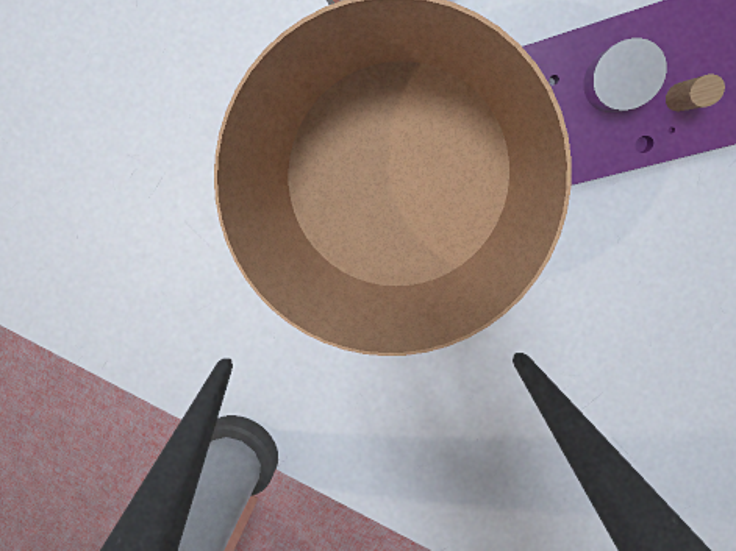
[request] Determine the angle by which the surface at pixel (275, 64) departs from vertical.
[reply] 1°.
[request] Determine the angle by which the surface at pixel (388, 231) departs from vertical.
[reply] 90°.
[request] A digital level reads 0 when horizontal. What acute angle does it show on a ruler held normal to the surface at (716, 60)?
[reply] 90°.
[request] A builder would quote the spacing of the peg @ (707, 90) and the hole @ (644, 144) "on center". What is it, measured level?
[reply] 4 cm.
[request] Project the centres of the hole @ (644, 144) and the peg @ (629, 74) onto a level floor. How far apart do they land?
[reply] 5 cm.
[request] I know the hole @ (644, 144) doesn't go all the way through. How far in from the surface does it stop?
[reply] 1 cm.
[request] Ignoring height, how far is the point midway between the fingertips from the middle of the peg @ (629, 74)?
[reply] 18 cm.
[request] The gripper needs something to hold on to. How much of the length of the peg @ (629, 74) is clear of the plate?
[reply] 2 cm.
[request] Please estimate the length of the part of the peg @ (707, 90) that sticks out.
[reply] 3 cm.
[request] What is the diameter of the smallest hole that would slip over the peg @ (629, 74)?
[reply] 4 cm.
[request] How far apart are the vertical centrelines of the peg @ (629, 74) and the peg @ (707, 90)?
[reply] 5 cm.
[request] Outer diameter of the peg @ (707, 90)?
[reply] 2 cm.
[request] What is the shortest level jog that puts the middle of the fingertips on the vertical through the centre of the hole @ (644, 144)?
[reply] 18 cm.
